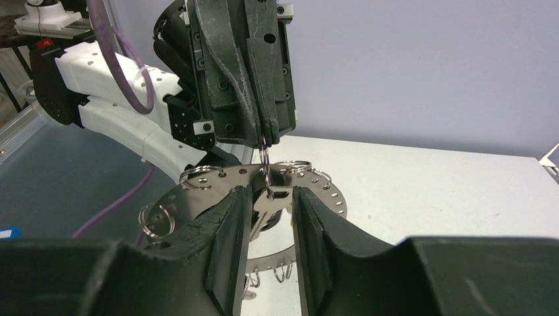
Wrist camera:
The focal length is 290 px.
Question: how far away is the spot at 173,170 from the camera in this shot
Answer: Roughly 0.41 meters.

Question: What's the depth to the spot at 144,15?
Answer: Roughly 0.59 meters.

Question: I need to know: is the spot at 469,154 over 0.29 meters from the camera?
Answer: Yes.

